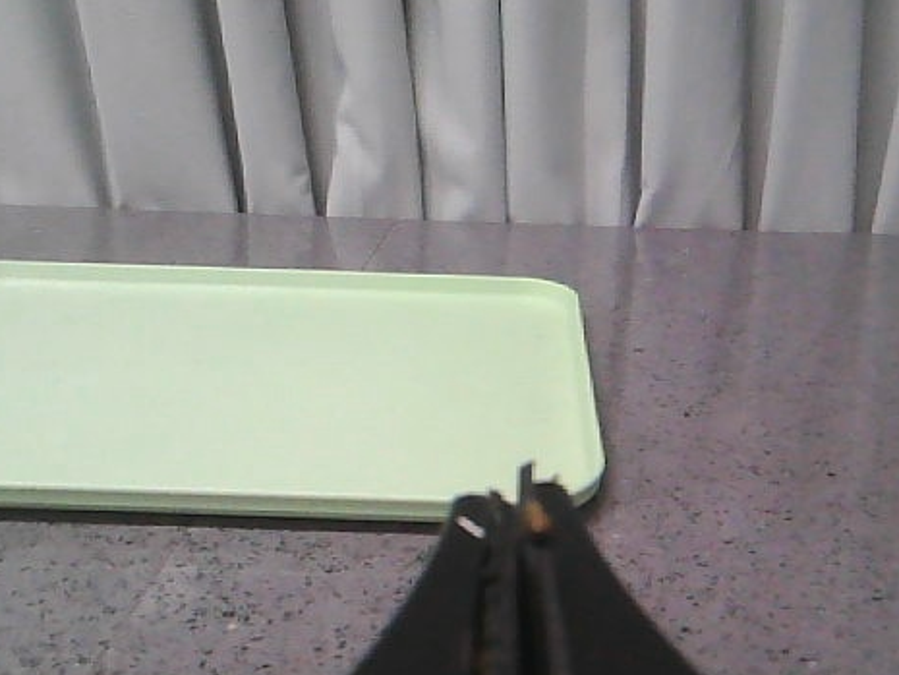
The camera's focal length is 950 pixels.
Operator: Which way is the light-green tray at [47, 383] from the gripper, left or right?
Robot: Left!
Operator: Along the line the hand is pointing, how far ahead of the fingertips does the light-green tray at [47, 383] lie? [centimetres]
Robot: Close to 29 cm.
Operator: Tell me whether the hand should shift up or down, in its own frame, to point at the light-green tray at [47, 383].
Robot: Go down.
